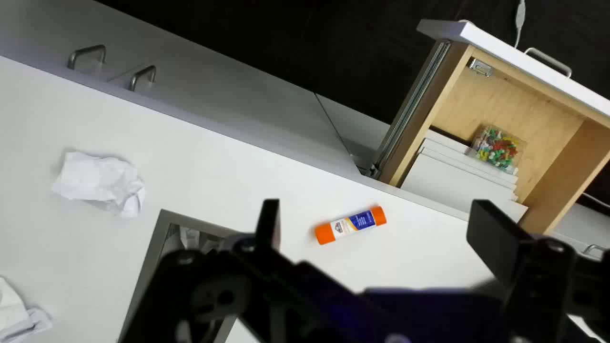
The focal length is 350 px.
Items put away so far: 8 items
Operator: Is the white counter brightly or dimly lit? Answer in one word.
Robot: Brightly
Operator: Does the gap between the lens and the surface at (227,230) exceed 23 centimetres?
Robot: yes
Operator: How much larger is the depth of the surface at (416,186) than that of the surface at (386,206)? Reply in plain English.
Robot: The difference in camera distance, the surface at (416,186) minus the surface at (386,206), is 13.6 centimetres.
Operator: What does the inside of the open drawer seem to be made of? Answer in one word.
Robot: Wood
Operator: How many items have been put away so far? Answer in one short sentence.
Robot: So far, 8 items have been put away.
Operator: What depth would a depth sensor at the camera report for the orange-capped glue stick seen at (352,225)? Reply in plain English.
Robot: Along the camera's viewing axis, the orange-capped glue stick seen at (352,225) is 50.4 centimetres out.
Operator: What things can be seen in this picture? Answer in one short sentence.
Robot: There is a glue stick, some crumpled white paper or tissue, an open drawer with a few items in it, metal handles and a dark gripper.
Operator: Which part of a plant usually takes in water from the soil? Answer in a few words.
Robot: The roots
